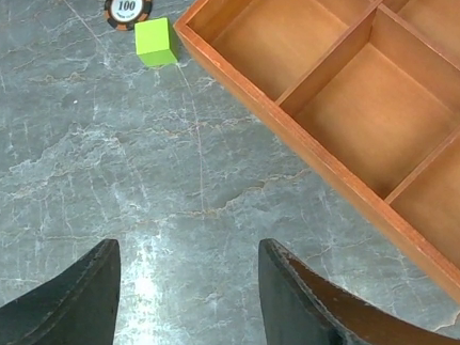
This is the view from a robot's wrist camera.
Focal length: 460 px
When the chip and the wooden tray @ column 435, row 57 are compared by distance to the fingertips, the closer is the wooden tray.
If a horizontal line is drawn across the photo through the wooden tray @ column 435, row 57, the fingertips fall below it.
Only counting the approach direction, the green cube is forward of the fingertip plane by 21cm.
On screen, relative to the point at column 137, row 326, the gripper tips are higher.
